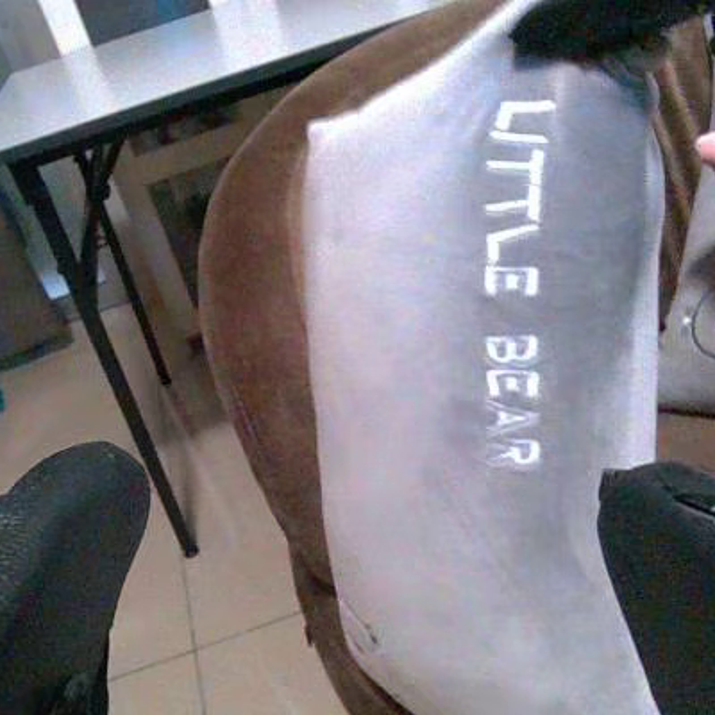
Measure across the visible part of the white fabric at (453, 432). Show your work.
True span: about 19.2 cm
Edge pixels: (319, 438), (653, 425)
Apparent span = sqrt((653 - 319)^2 + (438 - 425)^2) = 334 px
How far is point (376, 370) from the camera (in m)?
0.394
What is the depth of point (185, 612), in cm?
116.7
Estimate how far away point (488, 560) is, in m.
0.373
